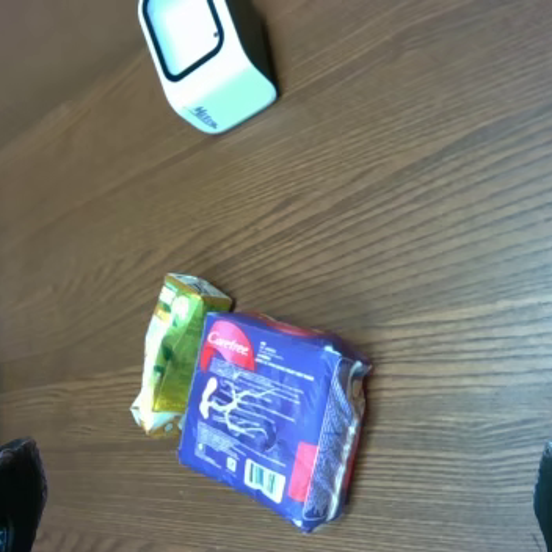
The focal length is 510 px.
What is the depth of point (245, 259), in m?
0.453
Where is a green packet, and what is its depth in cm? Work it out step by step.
Pixel: (192, 298)
Endpoints: (141, 426), (203, 280)
Apparent size = √((203 - 141)² + (426 - 280)²) = 159 px
Real size ≈ 13.9 cm
Distance from the camera = focal length · real size / apparent size = 510 · 13.9 / 159 = 44.6 cm
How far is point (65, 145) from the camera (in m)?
0.668
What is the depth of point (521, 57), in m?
0.338
